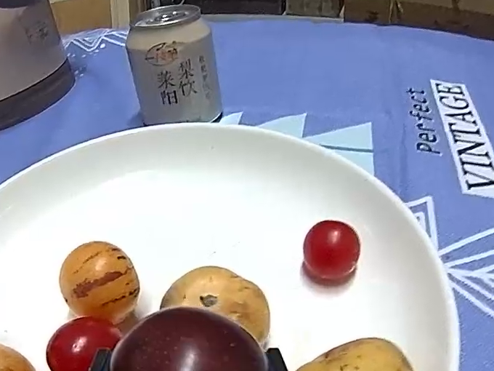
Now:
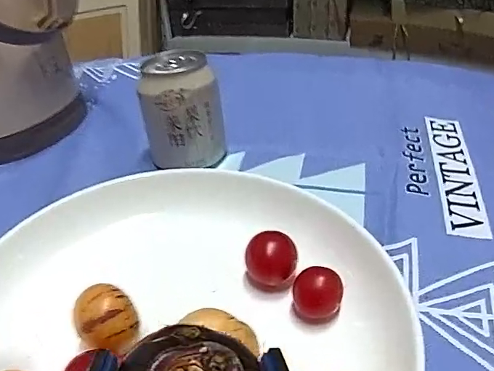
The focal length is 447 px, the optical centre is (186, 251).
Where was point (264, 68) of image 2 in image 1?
[260, 33]
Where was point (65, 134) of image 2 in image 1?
[50, 103]
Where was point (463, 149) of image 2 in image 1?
[472, 110]
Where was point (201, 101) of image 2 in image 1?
[196, 55]
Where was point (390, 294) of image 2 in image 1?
[414, 251]
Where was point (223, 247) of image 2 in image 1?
[226, 202]
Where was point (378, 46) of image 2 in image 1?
[373, 22]
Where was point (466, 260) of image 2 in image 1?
[486, 220]
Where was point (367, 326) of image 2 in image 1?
[390, 286]
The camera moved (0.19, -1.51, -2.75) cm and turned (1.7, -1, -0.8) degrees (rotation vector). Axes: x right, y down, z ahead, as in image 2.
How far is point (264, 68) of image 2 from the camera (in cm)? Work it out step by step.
Same point in image 1: (260, 33)
Lens distortion: too large to triangulate
Depth by eye ~ 49.9 cm
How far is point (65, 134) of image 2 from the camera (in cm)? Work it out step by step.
Same point in image 1: (50, 103)
Lens distortion: too large to triangulate
Depth by eye ~ 45.8 cm
